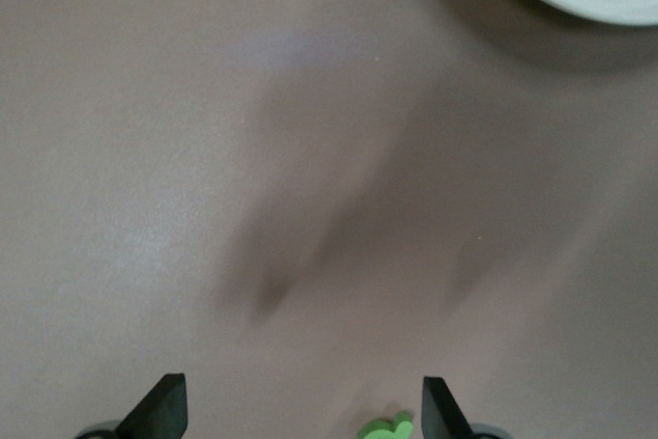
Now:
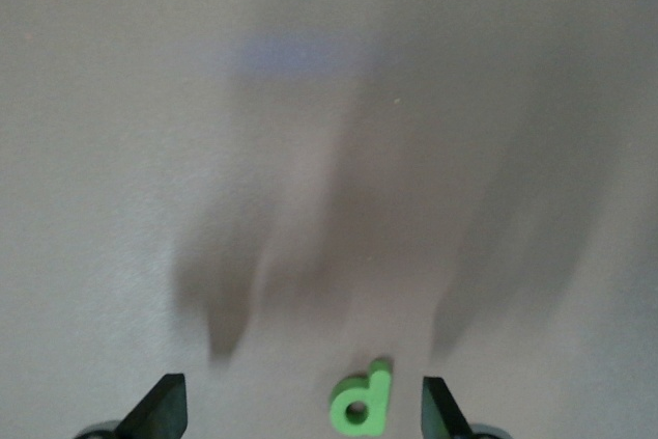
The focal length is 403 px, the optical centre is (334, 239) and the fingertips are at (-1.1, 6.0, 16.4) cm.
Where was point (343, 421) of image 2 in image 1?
out of view
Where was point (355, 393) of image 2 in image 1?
[382, 433]
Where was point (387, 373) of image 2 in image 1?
[410, 423]
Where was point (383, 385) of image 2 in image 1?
[406, 432]
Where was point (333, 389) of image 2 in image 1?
[363, 426]
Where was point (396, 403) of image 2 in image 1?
out of view
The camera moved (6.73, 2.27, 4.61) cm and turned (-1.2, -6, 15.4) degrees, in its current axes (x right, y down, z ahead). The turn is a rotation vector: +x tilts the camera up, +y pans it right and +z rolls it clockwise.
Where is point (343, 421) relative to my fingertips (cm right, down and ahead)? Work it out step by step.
Match in image 1: out of view, so can't triangulate
Depth: about 17.3 cm
Right of the camera = (x - centre x) * depth / focal length = (343 - 334) * 17.3 / 403 = 0.4 cm
Down from the camera = (y - centre y) * depth / focal length = (421 - 239) * 17.3 / 403 = 7.8 cm
Offset = (right, down, depth) - fingertips = (0.4, 7.8, 17.3) - (-1.1, 6.0, 16.4) = (1.5, 1.8, 0.9) cm
Between the fingers? no
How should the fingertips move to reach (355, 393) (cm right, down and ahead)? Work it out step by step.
Match in image 1: (382, 433)
Lens distortion: small
Corrected for the turn = (382, 433) rotated by (1.2, 6, -15.4) degrees = (474, 402)
Disparity in x = 474 - 355 = 119 px
Pixels from centre = 474 - 334 = 140 px
Depth = (focal length * move right - pixels from centre * move ahead) / disparity = (403 * 6.73 - 140 * 4.61) / 119 = (2712.19 - 645.4) / 119 = 2066.79 / 119 = 17.4 cm
Right of the camera = (x - centre x) * depth / focal length = (355 - 334) * 17.4 / 403 = 0.9 cm
Down from the camera = (y - centre y) * depth / focal length = (393 - 239) * 17.4 / 403 = 6.6 cm
Offset = (right, down, depth) - fingertips = (0.9, 6.6, 17.4) - (-1.1, 6.0, 16.4) = (2.0, 0.6, 1.0) cm
Between the fingers? maybe
